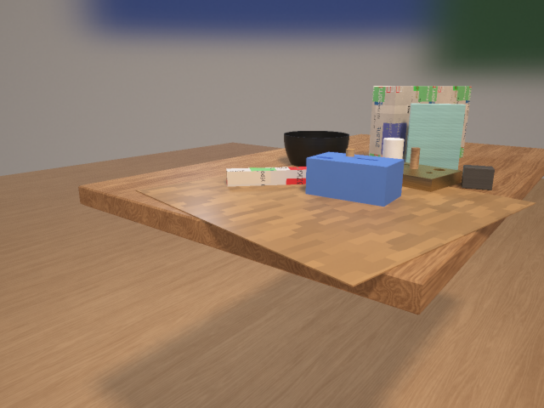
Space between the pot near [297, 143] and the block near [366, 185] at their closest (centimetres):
12
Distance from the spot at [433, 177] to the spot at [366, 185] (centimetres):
13
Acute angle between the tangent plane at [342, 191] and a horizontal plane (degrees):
90
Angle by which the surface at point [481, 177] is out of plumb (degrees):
0
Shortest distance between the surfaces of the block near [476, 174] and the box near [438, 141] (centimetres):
7
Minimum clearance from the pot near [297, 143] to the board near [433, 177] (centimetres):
9
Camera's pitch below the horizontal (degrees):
16
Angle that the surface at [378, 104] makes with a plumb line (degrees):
0
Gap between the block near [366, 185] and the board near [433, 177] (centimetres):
5
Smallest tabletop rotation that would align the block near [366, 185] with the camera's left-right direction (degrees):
34
